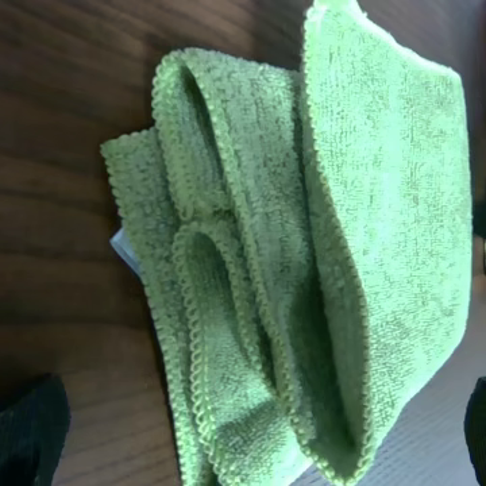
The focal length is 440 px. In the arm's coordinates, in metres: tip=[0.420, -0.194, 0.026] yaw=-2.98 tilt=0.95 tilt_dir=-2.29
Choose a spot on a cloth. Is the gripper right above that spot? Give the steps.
Cloth: pixel (290, 182)
Spot straight below the gripper: (172, 376)
Gap right in the image ≈ 0.021 m
Gap up in the image ≈ 0.052 m
Image right, in the arm's axes = (cos(yaw), sin(yaw)) = (cos(-2.98), sin(-2.98)) = (-0.987, -0.161)
Image up, in the arm's axes = (-sin(yaw), cos(yaw)) = (0.161, -0.987)
Move = gap right * image right + gap up * image up = 0.021 * (-0.987, -0.161) + 0.052 * (0.161, -0.987) = (-0.012, -0.055) m
New position = tip + move = (0.420, -0.194) + (-0.012, -0.055) = (0.408, -0.249) m
Length of the move = sqrt((-0.012)^2 + (-0.055)^2) = 0.056 m
Lined up (within 0.02 m)? 0.056 >= 0.02, so no
